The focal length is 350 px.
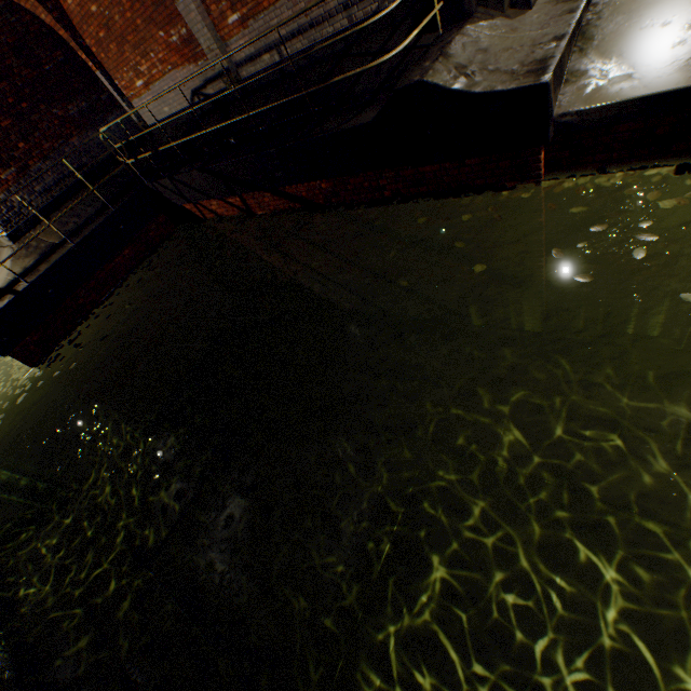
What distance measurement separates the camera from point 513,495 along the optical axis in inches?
232

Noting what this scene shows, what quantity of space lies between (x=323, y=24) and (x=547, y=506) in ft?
29.7

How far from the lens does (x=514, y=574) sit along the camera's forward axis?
5.39 metres

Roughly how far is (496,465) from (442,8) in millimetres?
7109

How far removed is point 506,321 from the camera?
665 centimetres

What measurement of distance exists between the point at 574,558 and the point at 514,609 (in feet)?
3.87

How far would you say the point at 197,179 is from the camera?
759cm

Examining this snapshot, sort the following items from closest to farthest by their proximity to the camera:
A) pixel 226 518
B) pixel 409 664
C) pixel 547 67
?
pixel 547 67 < pixel 409 664 < pixel 226 518

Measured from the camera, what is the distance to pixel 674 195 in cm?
396

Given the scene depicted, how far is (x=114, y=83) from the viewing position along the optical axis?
966 centimetres

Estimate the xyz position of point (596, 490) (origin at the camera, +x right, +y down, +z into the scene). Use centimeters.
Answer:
(390, 225, 536)

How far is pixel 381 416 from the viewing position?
25.4 ft

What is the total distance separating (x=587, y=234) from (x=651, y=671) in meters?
5.62

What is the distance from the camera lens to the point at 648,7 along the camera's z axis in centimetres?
379

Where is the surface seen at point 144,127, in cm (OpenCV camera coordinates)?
(-606, -655, 1041)

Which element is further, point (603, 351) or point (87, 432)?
point (87, 432)

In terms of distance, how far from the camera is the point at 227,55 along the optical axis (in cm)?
496

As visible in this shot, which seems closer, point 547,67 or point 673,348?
point 547,67

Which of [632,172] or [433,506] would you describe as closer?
[632,172]

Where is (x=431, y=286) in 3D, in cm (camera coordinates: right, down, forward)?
(171, -117, 688)

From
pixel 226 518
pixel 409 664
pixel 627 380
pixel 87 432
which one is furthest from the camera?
pixel 87 432

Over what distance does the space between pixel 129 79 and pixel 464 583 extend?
1402 cm

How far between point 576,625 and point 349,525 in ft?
12.3
